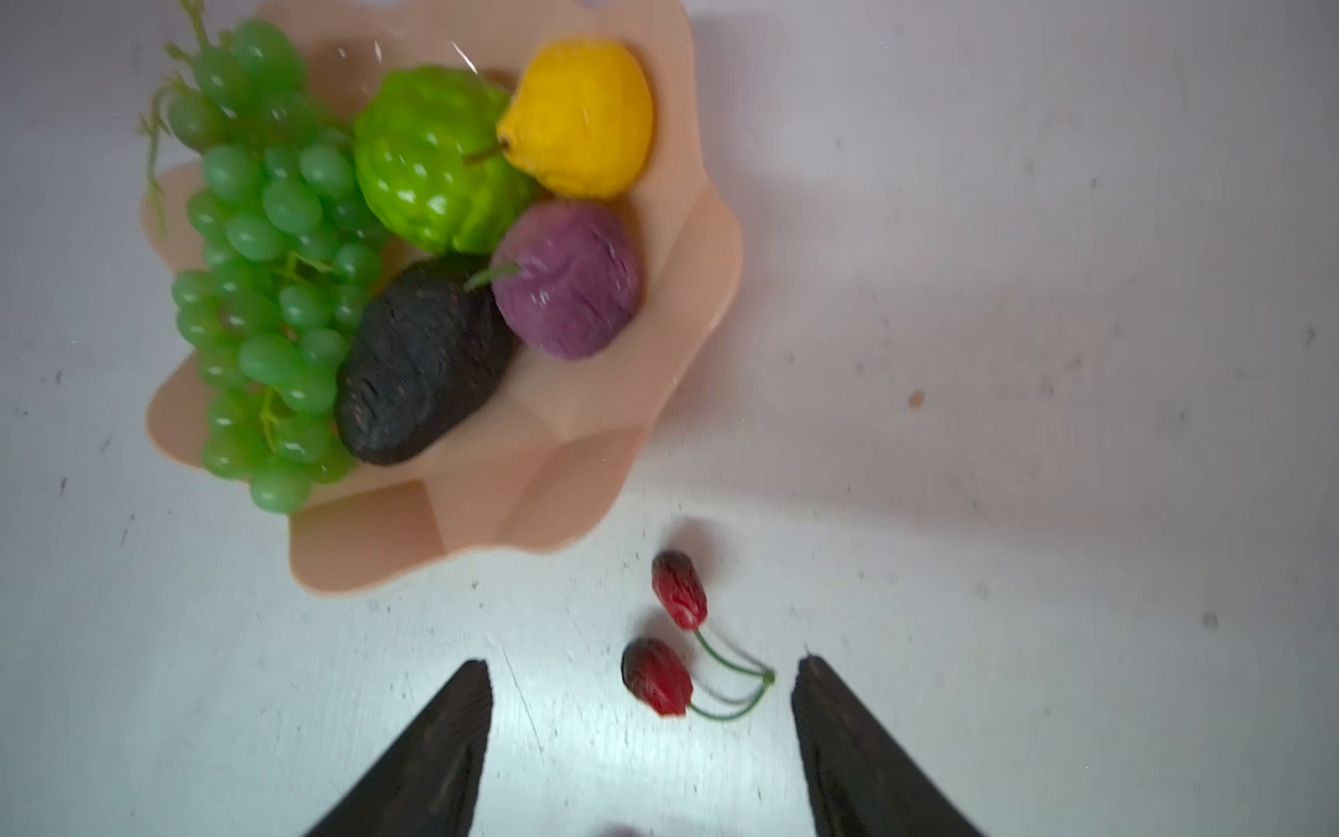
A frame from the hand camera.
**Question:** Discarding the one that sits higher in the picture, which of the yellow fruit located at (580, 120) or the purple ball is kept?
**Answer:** the purple ball

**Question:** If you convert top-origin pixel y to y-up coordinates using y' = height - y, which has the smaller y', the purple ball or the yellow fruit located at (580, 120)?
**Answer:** the purple ball

